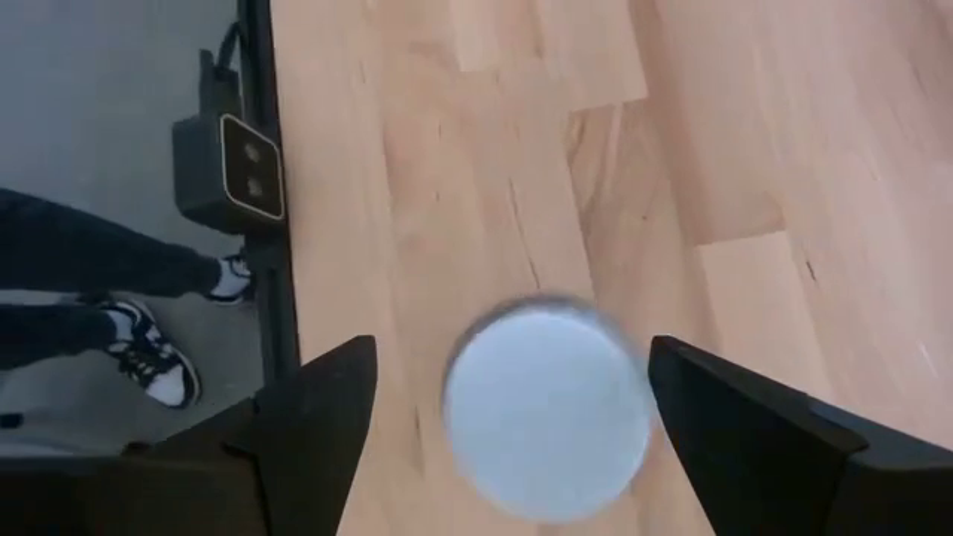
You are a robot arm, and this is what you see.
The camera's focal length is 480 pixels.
How big is the sideways gap from the hand to the cap at pixel column 618, row 432, and which way, in cm? Just the number. Use signs: + is right. Answer: 2.3
